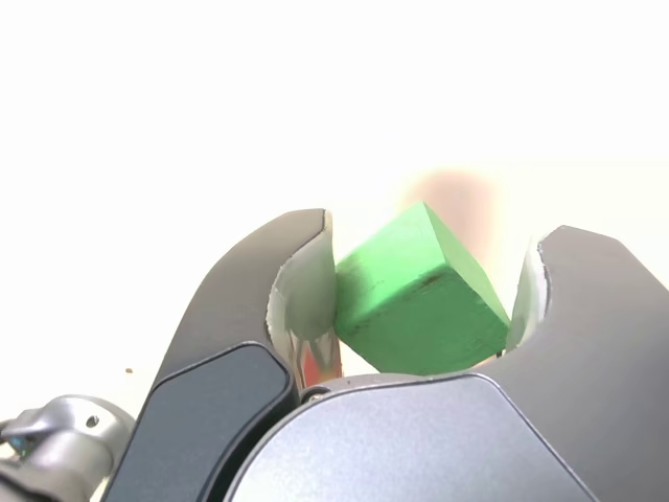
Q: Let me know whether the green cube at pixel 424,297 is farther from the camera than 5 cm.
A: Yes
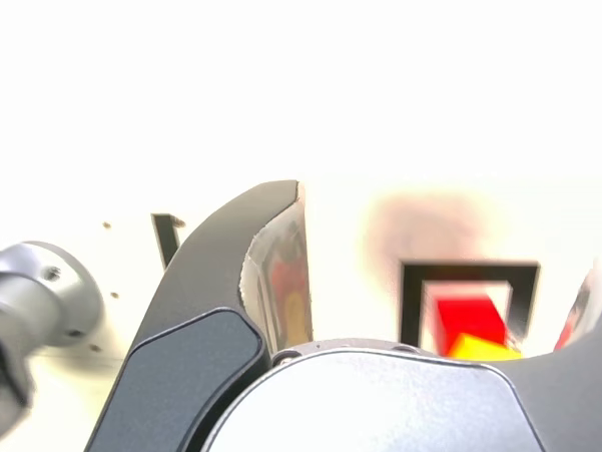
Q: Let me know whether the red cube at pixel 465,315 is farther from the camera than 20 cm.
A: Yes
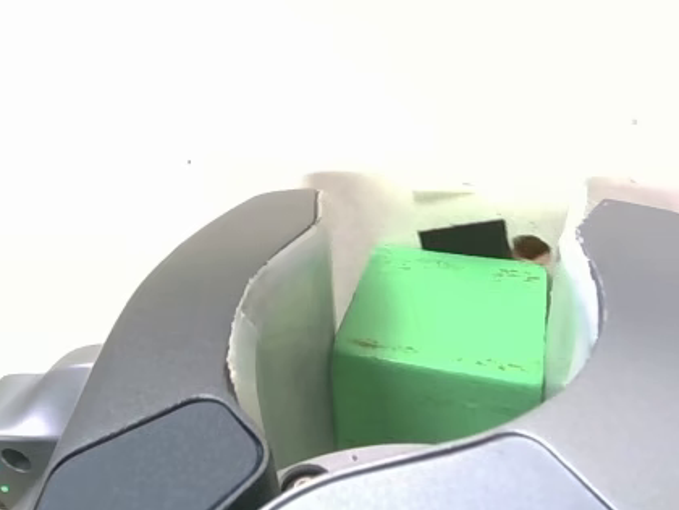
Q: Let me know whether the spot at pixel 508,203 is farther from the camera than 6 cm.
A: Yes
